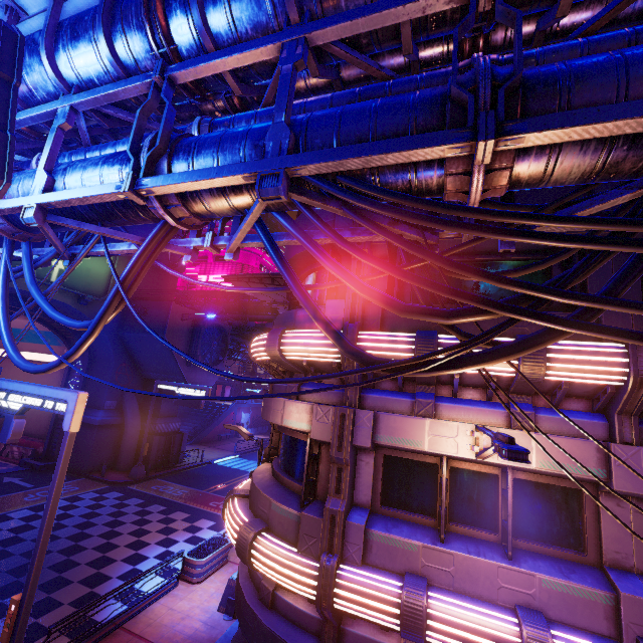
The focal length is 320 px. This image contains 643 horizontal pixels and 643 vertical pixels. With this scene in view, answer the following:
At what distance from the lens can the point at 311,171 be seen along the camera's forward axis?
162 inches

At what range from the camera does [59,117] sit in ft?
20.8

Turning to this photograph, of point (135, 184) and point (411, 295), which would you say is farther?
point (411, 295)

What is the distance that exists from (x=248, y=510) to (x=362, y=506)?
3260 millimetres

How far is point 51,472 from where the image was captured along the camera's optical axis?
23672 mm

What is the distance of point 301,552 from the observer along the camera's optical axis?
6629 mm

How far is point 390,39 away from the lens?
4953 mm

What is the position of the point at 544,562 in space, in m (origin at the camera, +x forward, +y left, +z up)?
(5.83, -4.04, -4.36)

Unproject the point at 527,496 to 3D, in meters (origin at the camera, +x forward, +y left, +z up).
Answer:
(6.43, -4.13, -3.51)

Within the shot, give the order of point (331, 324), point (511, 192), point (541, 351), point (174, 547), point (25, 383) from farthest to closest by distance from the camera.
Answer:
point (174, 547) > point (25, 383) > point (541, 351) > point (511, 192) > point (331, 324)

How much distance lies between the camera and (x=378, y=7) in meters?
4.21

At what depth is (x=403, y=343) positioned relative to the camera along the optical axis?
22.0 feet

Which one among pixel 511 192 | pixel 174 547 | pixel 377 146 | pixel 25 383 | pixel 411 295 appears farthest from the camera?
pixel 174 547

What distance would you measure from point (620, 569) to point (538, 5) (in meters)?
8.93

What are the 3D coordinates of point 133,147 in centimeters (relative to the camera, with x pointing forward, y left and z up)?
(539, 316, 292)

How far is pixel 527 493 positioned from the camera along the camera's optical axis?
6.45m

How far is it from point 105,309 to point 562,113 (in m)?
7.27

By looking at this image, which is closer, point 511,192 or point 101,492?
point 511,192

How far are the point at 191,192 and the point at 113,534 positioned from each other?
18556 mm

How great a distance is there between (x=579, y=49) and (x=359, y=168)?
338 centimetres

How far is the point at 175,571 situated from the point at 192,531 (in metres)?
3.69

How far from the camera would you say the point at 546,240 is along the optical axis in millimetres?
3285

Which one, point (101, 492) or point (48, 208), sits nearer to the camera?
point (48, 208)
